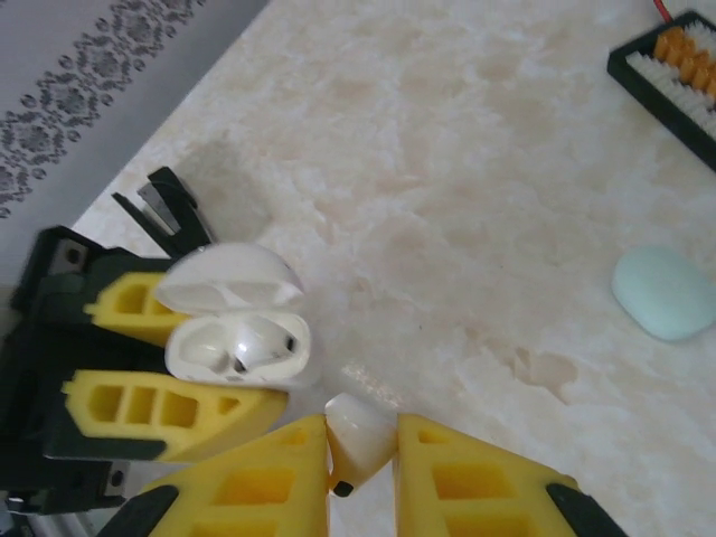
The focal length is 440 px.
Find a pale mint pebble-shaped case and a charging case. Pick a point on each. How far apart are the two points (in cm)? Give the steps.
Pale mint pebble-shaped case: pixel (667, 295), depth: about 25.4 cm
Charging case: pixel (235, 288), depth: about 11.8 cm
Offset across the image: about 21.4 cm
Depth offset = 25.4 - 11.8 = 13.6 cm
Straight-line distance = sqrt(offset across the image^2 + depth offset^2) = sqrt(21.4^2 + 13.6^2) = 25.4 cm
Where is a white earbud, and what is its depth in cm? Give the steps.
Pixel: (262, 344)
Edge pixels: (233, 348), (290, 333)
Size in pixels = sqrt((290 - 233)^2 + (348 - 333)^2) = 59 px
Actual size: about 1.6 cm
Depth = focal length * actual size / size in pixels = 440 * 1.6 / 59 = 11.9 cm
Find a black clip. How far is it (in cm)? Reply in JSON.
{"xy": [180, 232], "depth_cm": 40.9}
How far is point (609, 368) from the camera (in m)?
0.270
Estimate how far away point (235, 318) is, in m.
0.122
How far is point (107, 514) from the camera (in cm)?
34.4
